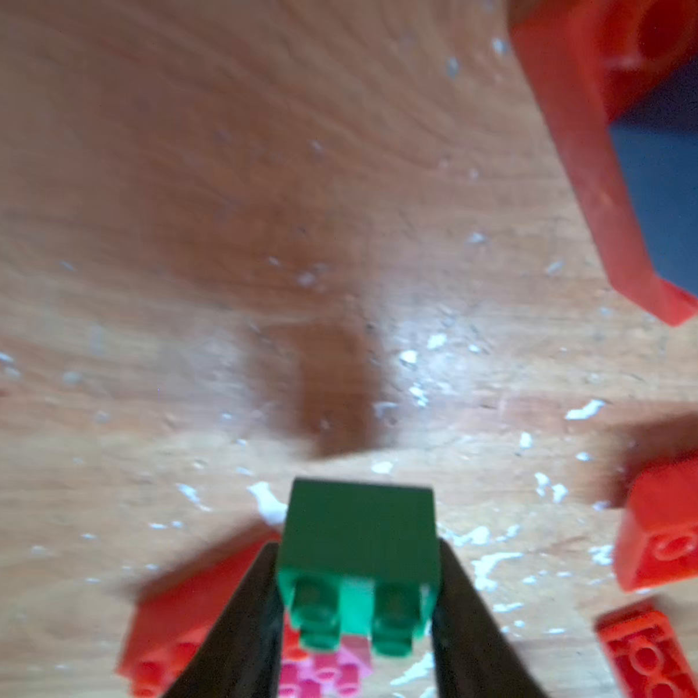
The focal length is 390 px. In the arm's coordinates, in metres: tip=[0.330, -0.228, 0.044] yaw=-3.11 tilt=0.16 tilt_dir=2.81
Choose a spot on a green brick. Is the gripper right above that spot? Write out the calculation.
Green brick: at (358, 519)
Spot straight below the gripper: (350, 559)
Gap right in the image ≈ 0.001 m
Gap up in the image ≈ 0.015 m
Image right, in the arm's axes = (cos(yaw), sin(yaw)) = (cos(-3.11), sin(-3.11)) = (-1.000, -0.032)
Image up, in the arm's axes = (-sin(yaw), cos(yaw)) = (0.032, -1.000)
Move = gap right × image right + gap up × image up = 0.001 × (-1.000, -0.032) + 0.015 × (0.032, -1.000) = (-0.001, -0.015) m
Goal = tip + move = (0.330, -0.228) + (-0.001, -0.015) = (0.329, -0.243) m
Distance to move = √((-0.001)² + (-0.015)²) = 0.015 m
Lined up (within 0.02 m)? 0.015 < 0.02, so yes
